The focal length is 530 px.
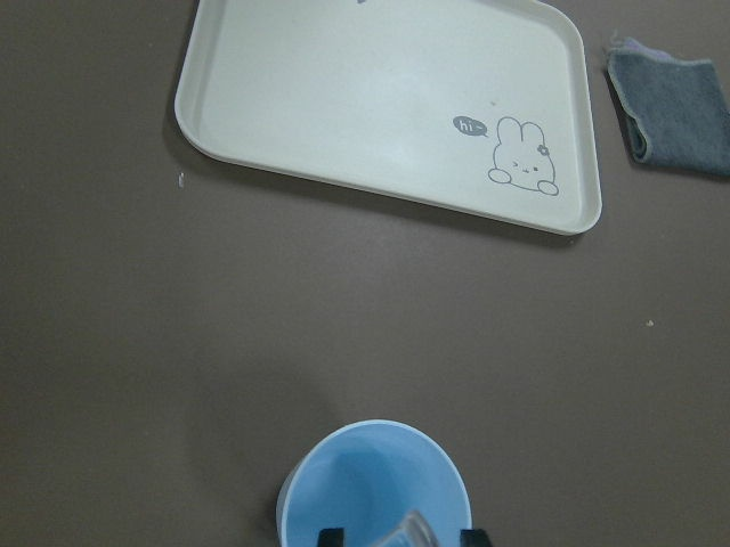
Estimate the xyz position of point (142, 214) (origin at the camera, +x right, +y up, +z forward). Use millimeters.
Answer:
(-127, 35, 301)

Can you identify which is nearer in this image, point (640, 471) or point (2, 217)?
point (2, 217)

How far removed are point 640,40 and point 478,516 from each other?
1.513 ft

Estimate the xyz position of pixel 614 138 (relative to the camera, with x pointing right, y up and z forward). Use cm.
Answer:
(21.0, 11.7, 44.7)

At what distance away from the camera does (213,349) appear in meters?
0.288

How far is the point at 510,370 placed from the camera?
0.339 m

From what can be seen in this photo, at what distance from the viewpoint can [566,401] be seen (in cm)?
34.5

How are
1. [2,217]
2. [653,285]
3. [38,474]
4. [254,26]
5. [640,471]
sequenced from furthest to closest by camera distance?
1. [653,285]
2. [254,26]
3. [640,471]
4. [2,217]
5. [38,474]

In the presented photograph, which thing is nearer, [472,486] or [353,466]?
[353,466]

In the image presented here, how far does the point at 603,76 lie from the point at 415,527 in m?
0.436

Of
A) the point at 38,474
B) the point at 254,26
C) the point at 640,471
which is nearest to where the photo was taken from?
the point at 38,474

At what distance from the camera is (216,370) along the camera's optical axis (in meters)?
0.284

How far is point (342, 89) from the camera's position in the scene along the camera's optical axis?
14.73 inches

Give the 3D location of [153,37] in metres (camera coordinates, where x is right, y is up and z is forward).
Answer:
(-0.137, 0.155, 0.343)

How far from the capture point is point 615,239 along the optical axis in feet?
1.336

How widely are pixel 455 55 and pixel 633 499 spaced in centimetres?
34.3

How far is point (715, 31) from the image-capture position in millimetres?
553

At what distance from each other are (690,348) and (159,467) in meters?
0.370

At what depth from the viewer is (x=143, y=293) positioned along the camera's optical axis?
287mm

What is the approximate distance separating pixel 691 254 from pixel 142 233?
41.0 cm

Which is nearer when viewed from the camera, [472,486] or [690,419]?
[472,486]

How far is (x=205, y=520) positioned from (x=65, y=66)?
272 millimetres

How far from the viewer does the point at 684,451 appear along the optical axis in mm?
360
